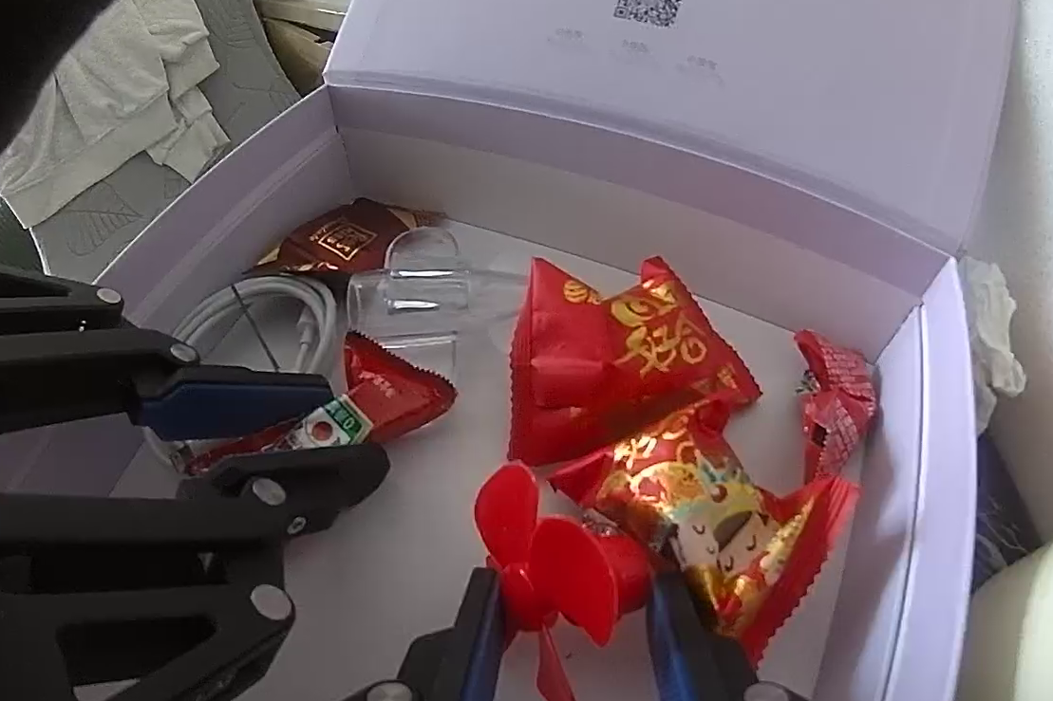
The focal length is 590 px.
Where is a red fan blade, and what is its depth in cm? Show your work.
Position in the image: (510, 497)
Edge pixels: (506, 465), (506, 566)
Size in the image = 566 - 465 = 101 px
True size ~ 2.1 cm
Distance = focal length * true size / size in the image = 590 * 2.1 / 101 = 12.3 cm
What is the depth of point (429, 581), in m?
0.143
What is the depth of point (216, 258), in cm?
16.1
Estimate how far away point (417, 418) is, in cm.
15.6
